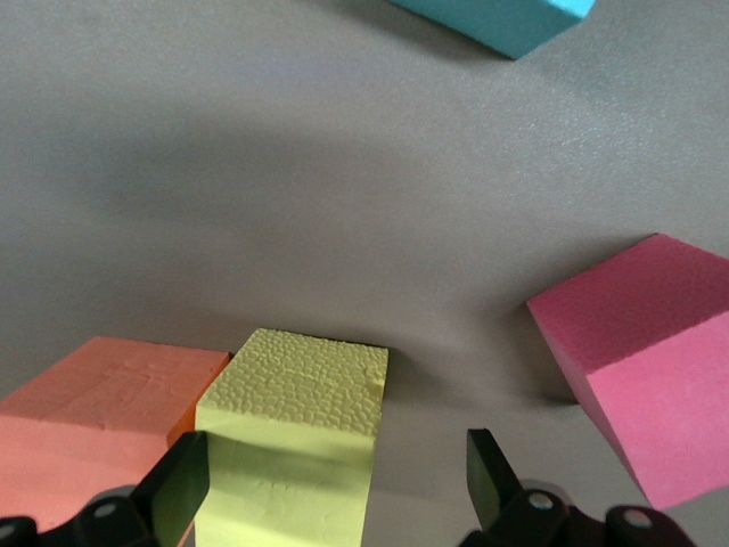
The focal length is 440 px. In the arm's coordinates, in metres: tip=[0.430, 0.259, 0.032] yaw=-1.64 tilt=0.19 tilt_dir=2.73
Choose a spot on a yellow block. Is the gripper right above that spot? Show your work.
Yellow block: at (289, 446)
Going straight down, the gripper lands at: (338, 435)
Error right in the image: about -0.011 m
Error up in the image: about 0.017 m, after correcting for the viewing angle (in raw pixels, the point is below the landing spot)
Image right, in the arm's axes = (cos(yaw), sin(yaw)) = (cos(-1.64), sin(-1.64)) = (-0.069, -0.998)
Image up, in the arm's axes = (-sin(yaw), cos(yaw)) = (0.998, -0.069)
Move = error right * image right + error up * image up = -0.011 * (-0.069, -0.998) + 0.017 * (0.998, -0.069) = (0.018, 0.010) m
Goal = tip + move = (0.430, 0.259) + (0.018, 0.010) = (0.448, 0.269) m
Distance to move = sqrt(0.018^2 + 0.010^2) = 0.021 m
Lined up (within 0.02 m)? 0.021 >= 0.02, so no
